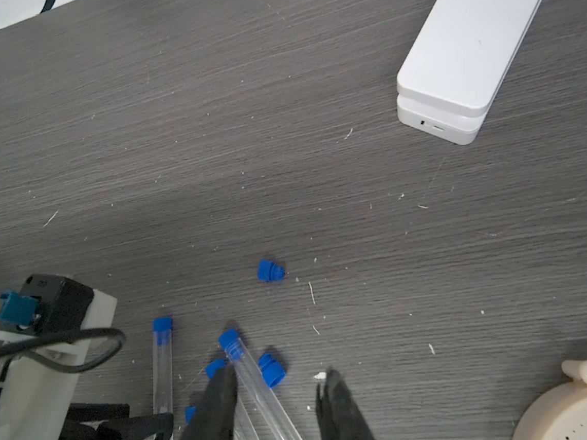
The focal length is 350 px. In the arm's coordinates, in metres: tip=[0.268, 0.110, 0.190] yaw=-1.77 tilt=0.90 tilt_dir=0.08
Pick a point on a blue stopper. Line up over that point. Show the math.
Blue stopper: pixel (270, 271)
Spot straight below the gripper: (373, 358)
Error right in the image ~ -0.076 m
Error up in the image ~ 0.060 m
Image right, in the arm's axes = (cos(yaw), sin(yaw)) = (cos(-1.77), sin(-1.77)) = (-0.198, -0.980)
Image up, in the arm's axes = (-sin(yaw), cos(yaw)) = (0.980, -0.198)
Move = error right * image right + error up * image up = -0.076 * (-0.198, -0.980) + 0.060 * (0.980, -0.198) = (0.074, 0.063) m
Target = tip + move = (0.268, 0.110) + (0.074, 0.063) = (0.342, 0.173) m
Length of the move = sqrt(0.074**2 + 0.063**2) = 0.097 m
Lined up to begin with (within 0.02 m)? 0.097 >= 0.02, so no
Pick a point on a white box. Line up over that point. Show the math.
White box: pixel (458, 62)
Spot straight below the gripper: (373, 358)
Error right in the image ~ 0.083 m
Error up in the image ~ 0.185 m
Image right, in the arm's axes = (cos(yaw), sin(yaw)) = (cos(-1.77), sin(-1.77)) = (-0.198, -0.980)
Image up, in the arm's axes = (-sin(yaw), cos(yaw)) = (0.980, -0.198)
Move = error right * image right + error up * image up = 0.083 * (-0.198, -0.980) + 0.185 * (0.980, -0.198) = (0.165, -0.118) m
Target = tip + move = (0.268, 0.110) + (0.165, -0.118) = (0.433, -0.008) m
Length of the move = sqrt(0.165**2 + (-0.118)**2) = 0.203 m
Lined up to begin with (within 0.02 m)? 0.203 >= 0.02, so no
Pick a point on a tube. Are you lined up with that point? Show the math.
Tube: pixel (245, 368)
Spot straight below the gripper: (373, 358)
Error right in the image ~ -0.098 m
Error up in the image ~ -0.009 m
Image right, in the arm's axes = (cos(yaw), sin(yaw)) = (cos(-1.77), sin(-1.77)) = (-0.198, -0.980)
Image up, in the arm's axes = (-sin(yaw), cos(yaw)) = (0.980, -0.198)
Move = error right * image right + error up * image up = -0.098 * (-0.198, -0.980) + (-0.009) * (0.980, -0.198) = (0.011, 0.098) m
Target = tip + move = (0.268, 0.110) + (0.011, 0.098) = (0.279, 0.208) m
Length of the move = sqrt(0.011**2 + 0.098**2) = 0.099 m
Lined up (within 0.02 m)? 0.099 >= 0.02, so no
